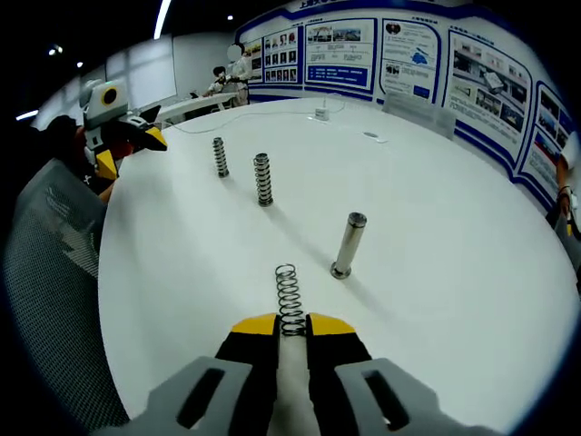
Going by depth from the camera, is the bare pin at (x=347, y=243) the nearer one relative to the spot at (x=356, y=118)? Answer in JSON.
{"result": true}

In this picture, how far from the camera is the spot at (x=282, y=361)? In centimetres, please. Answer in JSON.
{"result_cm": 9.8}

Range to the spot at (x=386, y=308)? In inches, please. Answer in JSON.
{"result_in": 4.9}

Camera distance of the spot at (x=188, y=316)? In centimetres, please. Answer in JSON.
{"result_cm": 11.6}

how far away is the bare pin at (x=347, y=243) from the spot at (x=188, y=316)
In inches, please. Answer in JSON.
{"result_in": 5.0}

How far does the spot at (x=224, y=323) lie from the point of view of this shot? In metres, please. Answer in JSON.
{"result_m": 0.116}

